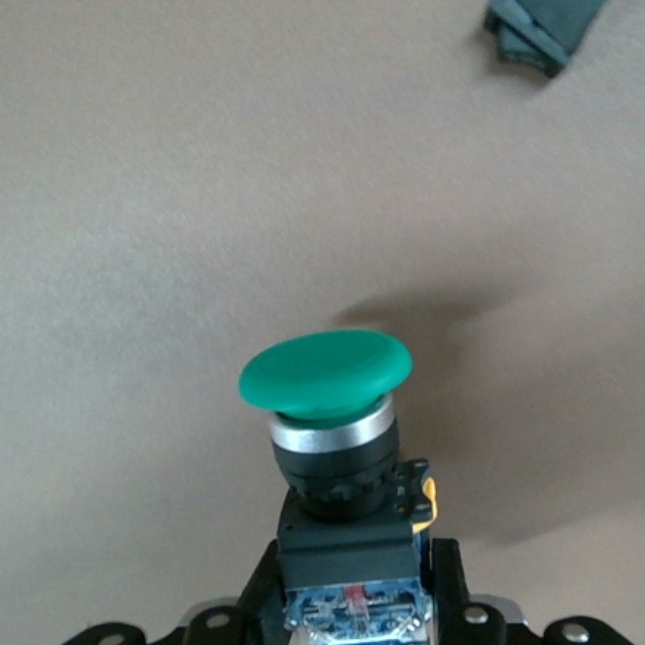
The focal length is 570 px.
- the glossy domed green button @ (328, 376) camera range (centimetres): 12
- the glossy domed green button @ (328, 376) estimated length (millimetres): 39
